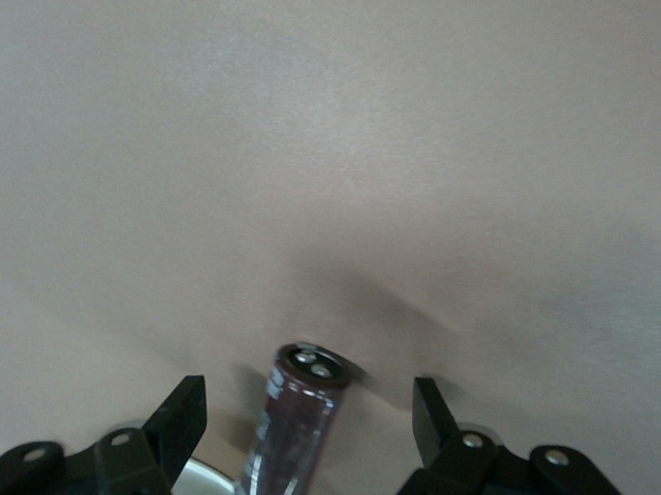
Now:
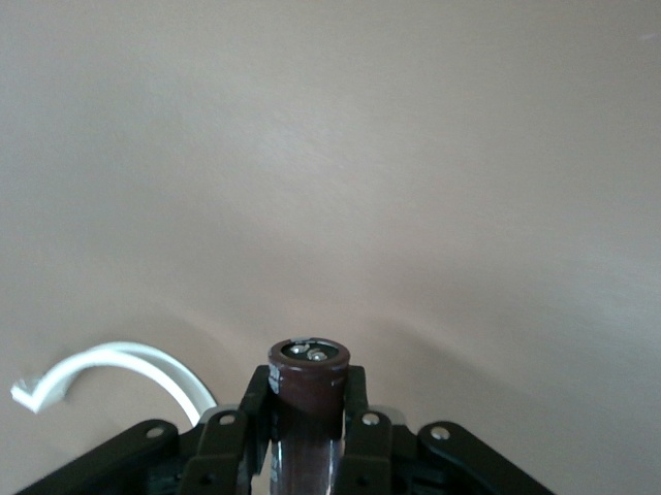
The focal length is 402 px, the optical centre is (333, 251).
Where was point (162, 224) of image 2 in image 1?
[230, 260]
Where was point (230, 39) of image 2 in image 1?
out of view
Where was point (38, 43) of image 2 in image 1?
out of view
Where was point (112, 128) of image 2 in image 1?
[146, 78]
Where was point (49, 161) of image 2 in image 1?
[33, 131]
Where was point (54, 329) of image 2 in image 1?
[37, 407]
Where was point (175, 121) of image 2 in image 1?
[267, 72]
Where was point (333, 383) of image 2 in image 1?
moved
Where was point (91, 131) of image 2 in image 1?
[108, 82]
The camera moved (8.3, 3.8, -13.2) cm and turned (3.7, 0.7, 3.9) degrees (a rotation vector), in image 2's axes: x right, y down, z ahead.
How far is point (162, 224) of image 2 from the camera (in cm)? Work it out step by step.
Same point in image 1: (230, 260)
Lens distortion: small
Without the rotation = (230, 260) rotated by (-3.7, -0.7, -3.9) degrees = (226, 293)
Parallax in y = 293 - 224 = 69 px
Pixels from centre = 293 - 251 = 42 px
Depth = (focal length * move down - pixels from centre * move ahead) / parallax = (402 * 3.8 - 42 * (-13.2)) / 69 = (1527.6 - (-554.4)) / 69 = 2082 / 69 = 30.2 cm
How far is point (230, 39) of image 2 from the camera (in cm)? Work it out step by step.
Same point in image 1: out of view, so can't triangulate
Depth by eye ~ 27.4 cm
